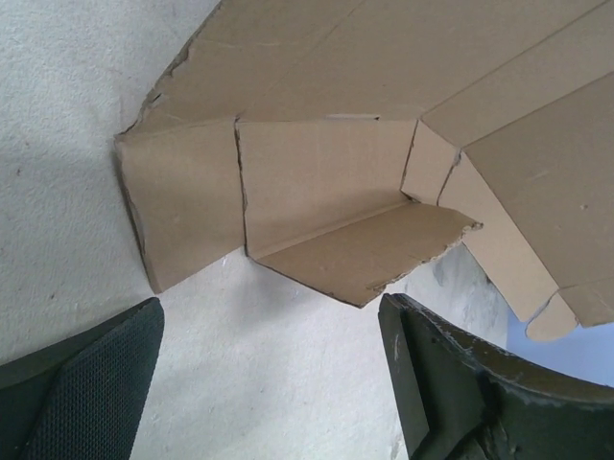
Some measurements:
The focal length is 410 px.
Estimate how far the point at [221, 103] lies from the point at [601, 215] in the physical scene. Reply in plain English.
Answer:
Close to 33.1 cm.
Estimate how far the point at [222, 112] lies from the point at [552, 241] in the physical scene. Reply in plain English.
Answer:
Close to 33.6 cm.
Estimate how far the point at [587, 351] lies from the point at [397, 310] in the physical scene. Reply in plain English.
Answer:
Close to 71.4 cm.
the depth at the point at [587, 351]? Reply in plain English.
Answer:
67.7 cm from the camera.
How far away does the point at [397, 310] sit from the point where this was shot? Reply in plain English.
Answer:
13.6 cm or so.
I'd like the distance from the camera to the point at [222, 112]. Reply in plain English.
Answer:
16.7 cm from the camera.
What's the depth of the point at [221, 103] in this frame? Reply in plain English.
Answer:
15.8 cm, roughly.
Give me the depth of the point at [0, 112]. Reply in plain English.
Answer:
The point at [0, 112] sits about 11.4 cm away.
